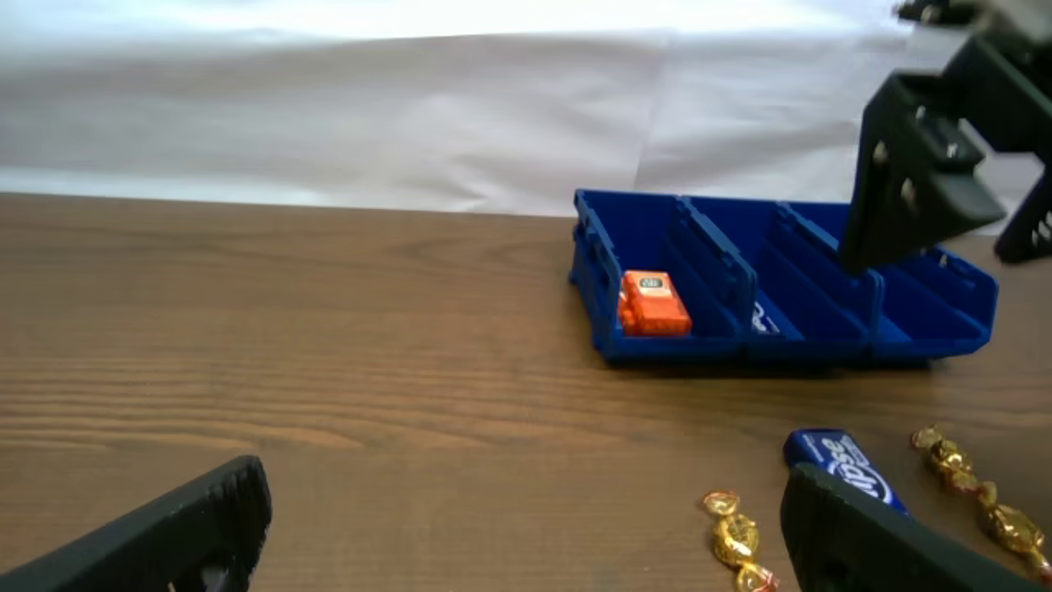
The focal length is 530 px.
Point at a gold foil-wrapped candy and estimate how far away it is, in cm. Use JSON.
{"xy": [735, 533], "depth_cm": 27.8}
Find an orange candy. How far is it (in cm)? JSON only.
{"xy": [655, 305], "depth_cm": 39.1}
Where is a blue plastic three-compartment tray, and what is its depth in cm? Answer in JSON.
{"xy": [776, 305], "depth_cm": 48.5}
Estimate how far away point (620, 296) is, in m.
0.377
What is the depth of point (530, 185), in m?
0.604
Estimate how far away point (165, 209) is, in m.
0.561
